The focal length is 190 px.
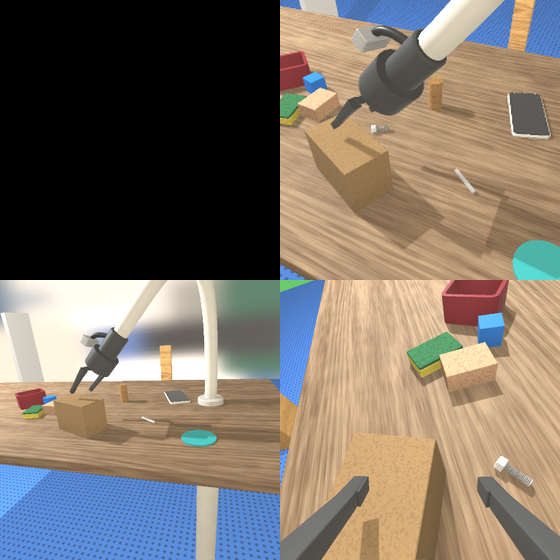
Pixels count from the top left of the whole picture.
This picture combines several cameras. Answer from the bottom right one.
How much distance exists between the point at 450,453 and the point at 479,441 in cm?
4.3

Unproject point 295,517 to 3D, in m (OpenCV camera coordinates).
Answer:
(-0.164, 0.128, 0.248)

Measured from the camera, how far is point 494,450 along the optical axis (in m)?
0.240

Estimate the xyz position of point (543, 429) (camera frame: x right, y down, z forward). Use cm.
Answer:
(15.7, 1.2, 24.1)

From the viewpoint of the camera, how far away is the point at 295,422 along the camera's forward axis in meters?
0.341

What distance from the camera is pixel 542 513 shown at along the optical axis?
0.195 meters

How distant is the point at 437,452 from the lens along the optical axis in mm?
172

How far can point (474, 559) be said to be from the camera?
0.614 feet

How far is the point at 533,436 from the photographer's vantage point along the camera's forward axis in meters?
0.239

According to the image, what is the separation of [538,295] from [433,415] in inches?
13.72

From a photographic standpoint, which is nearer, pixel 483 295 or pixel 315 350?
pixel 483 295

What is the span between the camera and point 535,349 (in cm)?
31.5

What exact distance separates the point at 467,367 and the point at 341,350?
0.307 m

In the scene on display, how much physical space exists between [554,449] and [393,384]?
10.15 inches

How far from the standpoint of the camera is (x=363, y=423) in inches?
12.12
